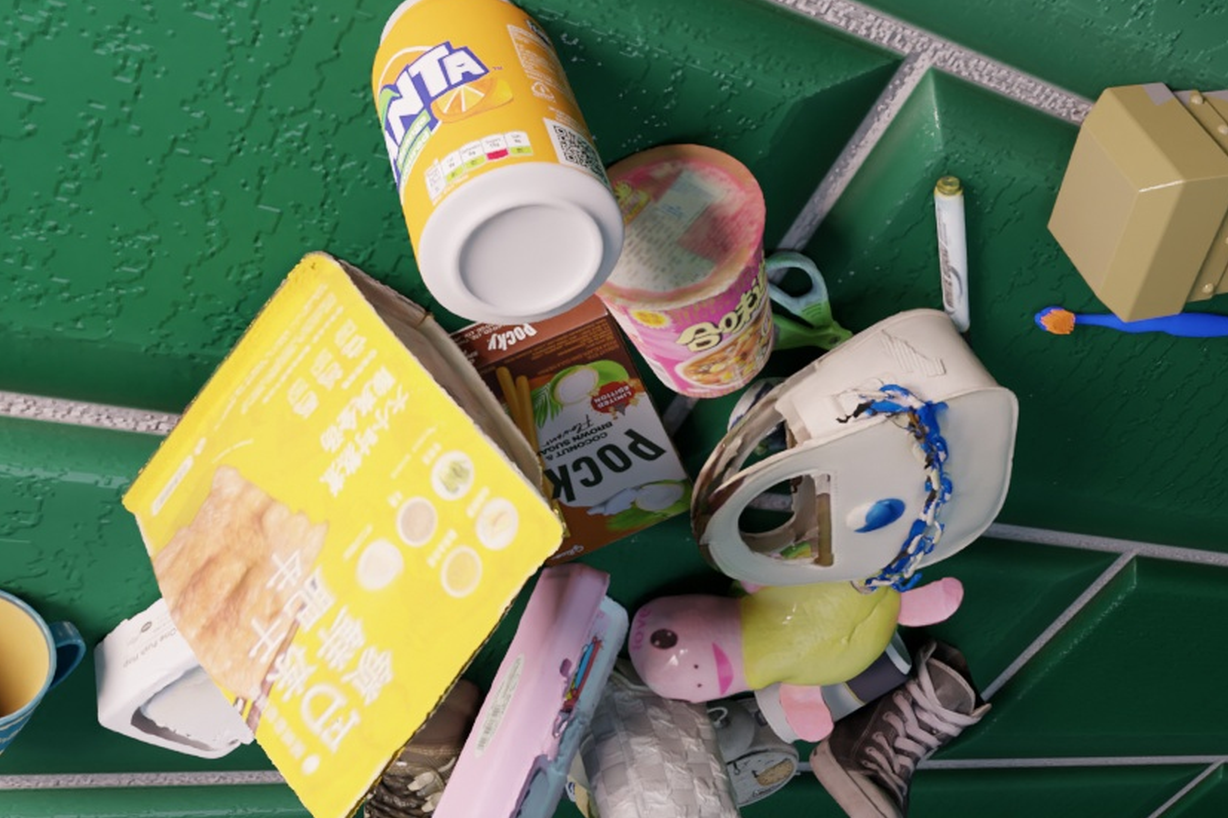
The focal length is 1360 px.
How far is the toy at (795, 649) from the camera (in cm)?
95.9
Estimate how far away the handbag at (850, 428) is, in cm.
81.9
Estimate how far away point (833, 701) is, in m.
1.036
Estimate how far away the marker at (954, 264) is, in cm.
80.7
